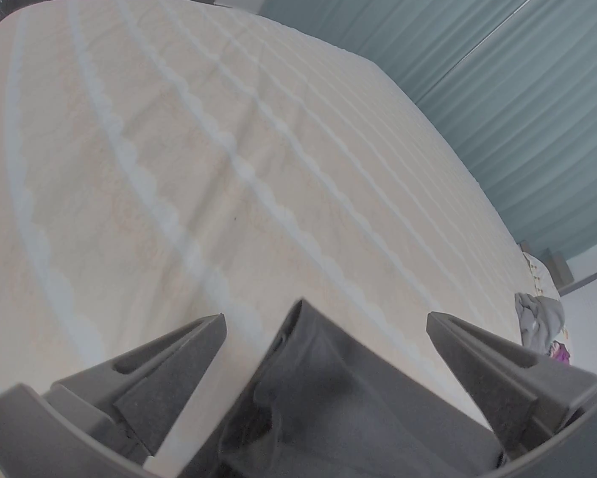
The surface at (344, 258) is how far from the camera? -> 7.6 inches
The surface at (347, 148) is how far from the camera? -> 11.0 inches
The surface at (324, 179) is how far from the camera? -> 8.9 inches
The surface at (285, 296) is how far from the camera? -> 6.0 inches
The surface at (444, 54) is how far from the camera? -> 34.5 inches
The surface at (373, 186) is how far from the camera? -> 10.6 inches
